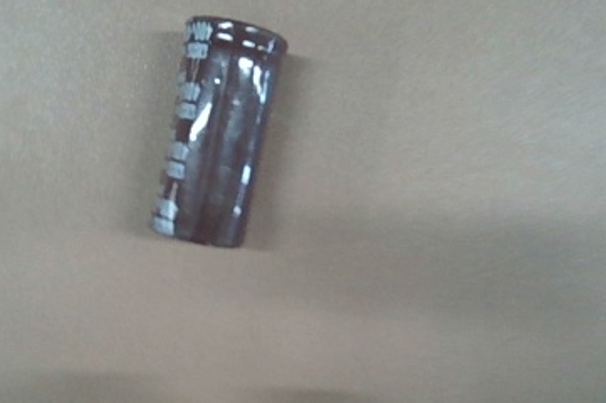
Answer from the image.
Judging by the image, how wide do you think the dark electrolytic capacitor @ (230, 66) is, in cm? 2.5 cm
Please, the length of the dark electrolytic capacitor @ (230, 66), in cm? 6.0 cm
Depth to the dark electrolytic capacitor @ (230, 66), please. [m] 0.174 m
